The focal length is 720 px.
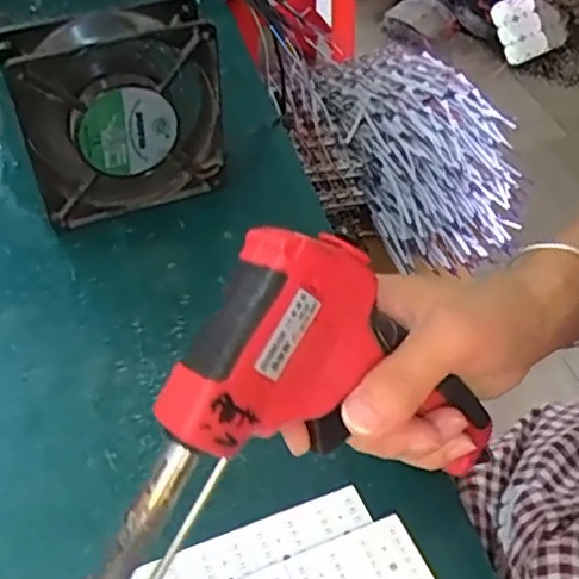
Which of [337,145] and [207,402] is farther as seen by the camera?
[337,145]

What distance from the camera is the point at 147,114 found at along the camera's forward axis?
1.402 feet

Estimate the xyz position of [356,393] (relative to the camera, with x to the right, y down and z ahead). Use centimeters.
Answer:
(2.5, 3.9, 27.2)

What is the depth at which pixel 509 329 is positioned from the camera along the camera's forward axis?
0.288 meters

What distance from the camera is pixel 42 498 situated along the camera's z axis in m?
0.339

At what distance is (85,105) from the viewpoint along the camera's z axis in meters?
0.410

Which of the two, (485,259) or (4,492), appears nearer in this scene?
(4,492)

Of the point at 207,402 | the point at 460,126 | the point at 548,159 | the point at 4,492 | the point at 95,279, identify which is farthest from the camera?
the point at 548,159

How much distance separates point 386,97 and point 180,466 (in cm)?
85.3

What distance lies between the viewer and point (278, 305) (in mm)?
246

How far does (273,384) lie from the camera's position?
25.4cm

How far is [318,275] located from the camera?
25.4 centimetres

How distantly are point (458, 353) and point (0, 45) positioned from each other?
299 millimetres

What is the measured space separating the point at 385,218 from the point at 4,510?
790 mm

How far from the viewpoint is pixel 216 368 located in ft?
0.787

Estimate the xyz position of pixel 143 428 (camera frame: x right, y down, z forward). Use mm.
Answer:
(-75, 71, 365)

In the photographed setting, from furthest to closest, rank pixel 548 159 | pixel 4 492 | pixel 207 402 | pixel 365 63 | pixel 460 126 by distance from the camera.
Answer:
pixel 548 159 > pixel 365 63 > pixel 460 126 > pixel 4 492 > pixel 207 402

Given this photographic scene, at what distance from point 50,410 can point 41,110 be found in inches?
6.65

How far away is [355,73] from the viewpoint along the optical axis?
1.084 metres

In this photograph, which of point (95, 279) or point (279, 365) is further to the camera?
point (95, 279)

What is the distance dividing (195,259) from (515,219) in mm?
769

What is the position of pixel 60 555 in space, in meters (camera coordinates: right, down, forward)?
(-0.103, 0.120, 0.318)

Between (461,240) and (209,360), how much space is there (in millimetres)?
830
